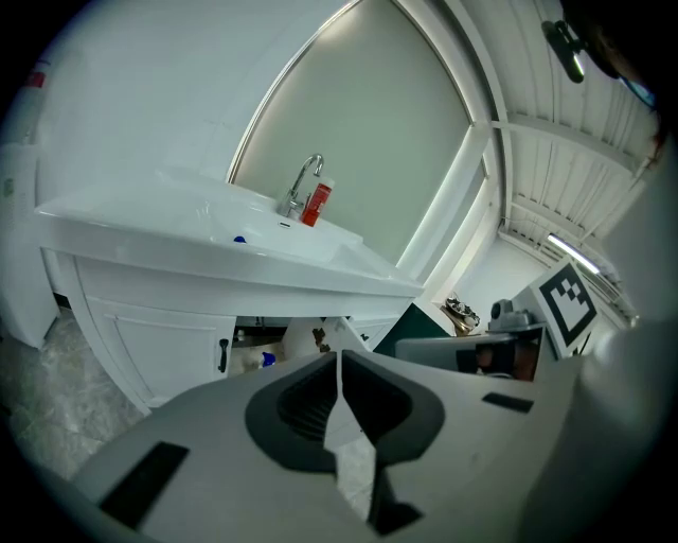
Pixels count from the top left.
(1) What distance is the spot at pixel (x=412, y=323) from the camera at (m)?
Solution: Somewhere near 0.828 m.
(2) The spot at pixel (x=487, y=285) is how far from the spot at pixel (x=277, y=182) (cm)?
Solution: I'd say 403.0 cm.
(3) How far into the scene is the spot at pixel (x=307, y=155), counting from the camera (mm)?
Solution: Depth: 718 mm.
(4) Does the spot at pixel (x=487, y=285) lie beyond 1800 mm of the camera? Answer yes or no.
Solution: Yes.
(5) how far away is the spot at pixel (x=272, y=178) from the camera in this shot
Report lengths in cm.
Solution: 69.8 cm or so.
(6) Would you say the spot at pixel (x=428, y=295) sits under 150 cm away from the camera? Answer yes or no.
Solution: No.
